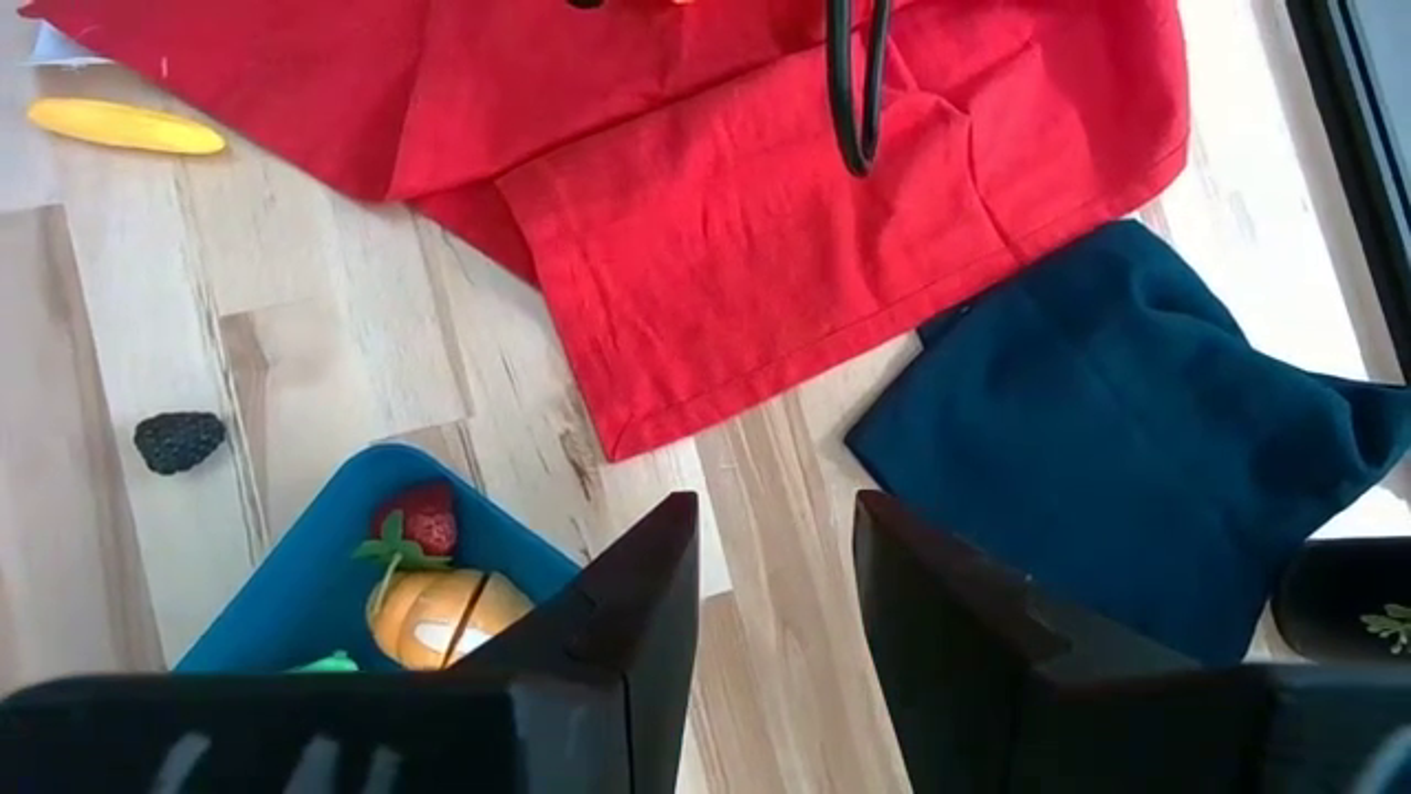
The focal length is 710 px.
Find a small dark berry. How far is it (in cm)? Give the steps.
Location: (179, 440)
Opposite edges: (180, 413), (180, 470)
Apparent span = 470 - 413 = 57 px
True span ≈ 2.1 cm
Depth = focal length * true span / apparent span = 710 * 2.1 / 57 = 26.2 cm
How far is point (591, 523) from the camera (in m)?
0.306
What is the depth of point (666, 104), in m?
0.321
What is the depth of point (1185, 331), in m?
0.359
